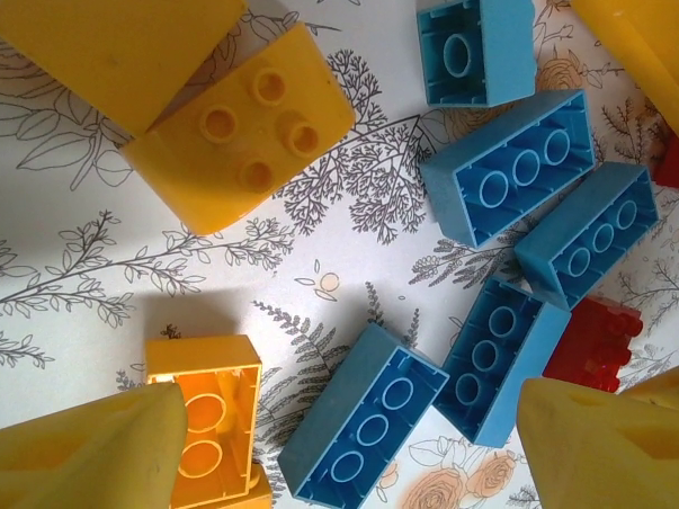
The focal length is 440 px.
If y counts upward from the bottom of the image, does max(y of the yellow brick located at (122,35), y of the blue brick located at (353,432)) equal the y of the yellow brick located at (122,35)? Format: JSON

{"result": "yes"}

If objects were handed over in order from the top of the image to the bottom, which of the yellow brick located at (122,35) or the orange-yellow lego located at (244,136) would be handed over last? Format: JSON

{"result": "the orange-yellow lego"}

To move the view from the blue brick located at (353,432) over to the orange-yellow lego located at (244,136), should the camera pan left or right? Format: JSON

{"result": "left"}

If an outpainting tool extended the scene outward past the orange-yellow lego located at (244,136), away from the yellow brick located at (122,35), which border would grow, left or right? Format: JSON

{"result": "right"}

